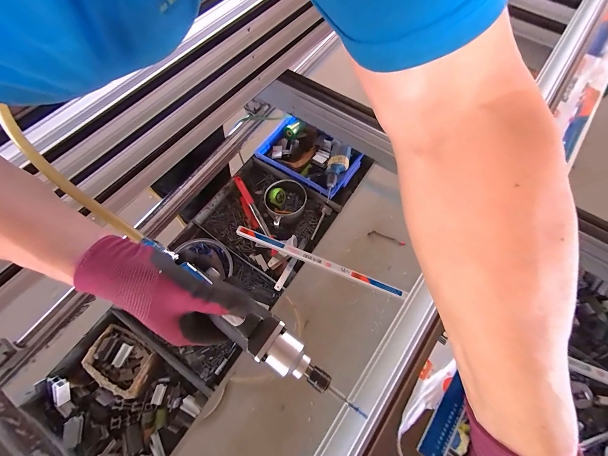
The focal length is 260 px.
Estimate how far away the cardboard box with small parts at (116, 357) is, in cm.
71.8
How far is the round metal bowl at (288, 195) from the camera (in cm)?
93.4
